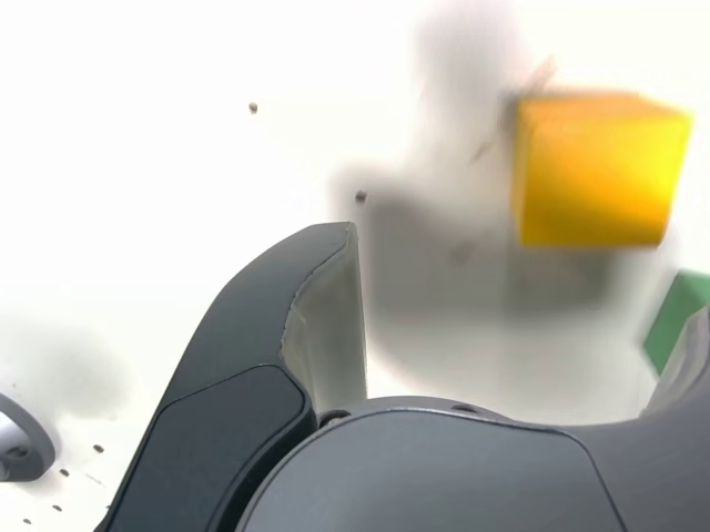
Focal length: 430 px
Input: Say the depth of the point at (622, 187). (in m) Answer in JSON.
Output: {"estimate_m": 0.124}
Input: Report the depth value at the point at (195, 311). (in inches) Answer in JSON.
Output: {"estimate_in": 9.5}
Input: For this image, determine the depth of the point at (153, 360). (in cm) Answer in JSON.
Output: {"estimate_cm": 27.1}
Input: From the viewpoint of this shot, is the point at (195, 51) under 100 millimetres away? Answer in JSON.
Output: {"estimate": false}
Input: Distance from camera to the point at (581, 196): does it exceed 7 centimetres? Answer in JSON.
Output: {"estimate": true}
